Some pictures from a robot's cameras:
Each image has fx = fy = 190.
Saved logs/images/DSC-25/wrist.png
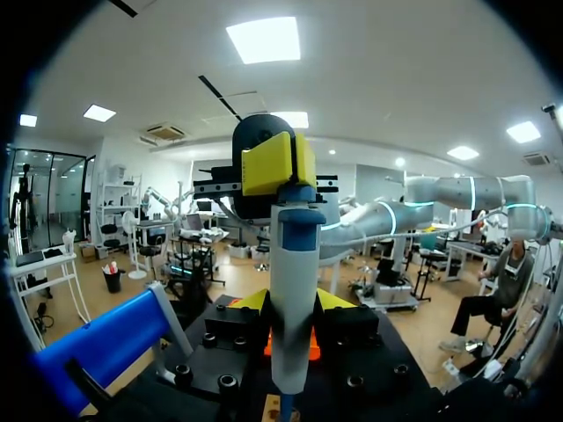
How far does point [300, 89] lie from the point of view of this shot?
Close to 1.93 m.
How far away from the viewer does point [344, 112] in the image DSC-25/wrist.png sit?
Maybe 2.44 m.
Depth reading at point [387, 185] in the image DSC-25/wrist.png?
4.95 m from the camera.
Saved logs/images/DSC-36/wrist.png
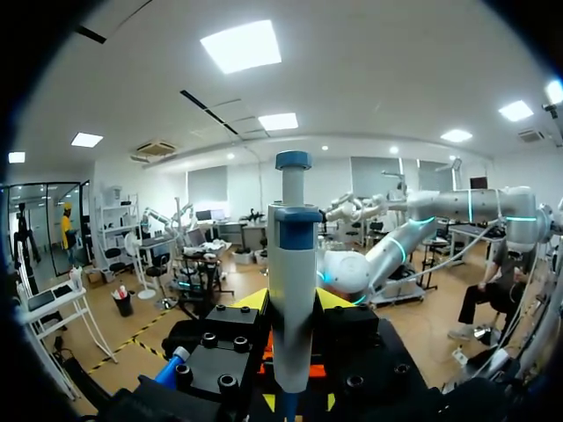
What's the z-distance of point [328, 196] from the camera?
5.08 m or so.
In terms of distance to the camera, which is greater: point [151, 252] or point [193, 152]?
Point [193, 152], by depth.
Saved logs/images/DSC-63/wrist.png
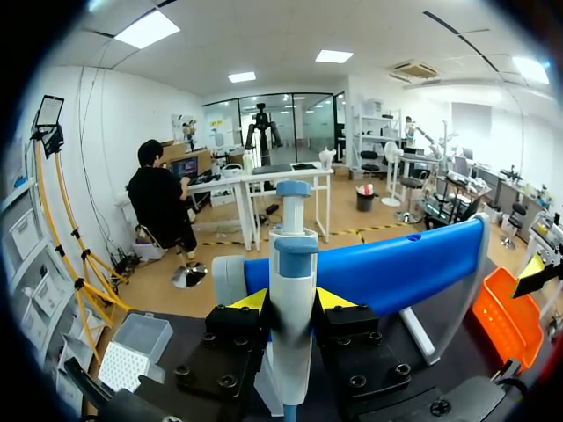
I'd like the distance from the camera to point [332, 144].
Roughly 5.36 m from the viewpoint.
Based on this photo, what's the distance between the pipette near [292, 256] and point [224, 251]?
1.93 m
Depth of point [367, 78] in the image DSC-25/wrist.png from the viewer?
It's roughly 1.50 m from the lens.
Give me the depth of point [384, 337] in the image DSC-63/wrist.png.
Roughly 0.28 m from the viewpoint.
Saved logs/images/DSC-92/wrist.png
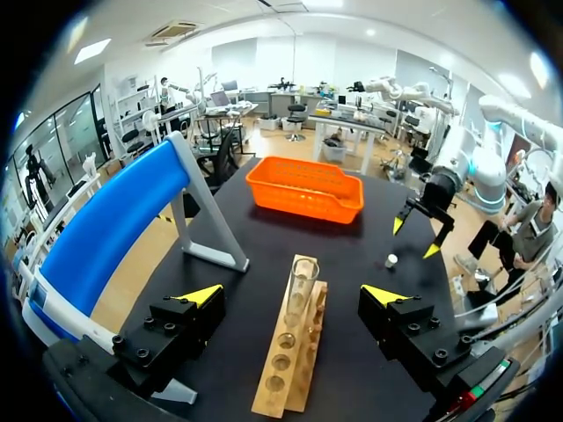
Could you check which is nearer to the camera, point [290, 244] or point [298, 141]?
That's point [290, 244].
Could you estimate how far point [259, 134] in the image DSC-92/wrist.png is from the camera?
3.22 m from the camera.
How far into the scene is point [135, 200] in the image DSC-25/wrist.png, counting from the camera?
I'd say 3.39 m.
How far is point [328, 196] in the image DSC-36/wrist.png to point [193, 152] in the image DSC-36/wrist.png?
Best guess: 3.70 m.
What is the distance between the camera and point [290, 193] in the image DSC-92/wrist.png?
That's 0.44 m.
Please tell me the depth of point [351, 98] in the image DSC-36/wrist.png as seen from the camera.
I'd estimate 2.05 m.
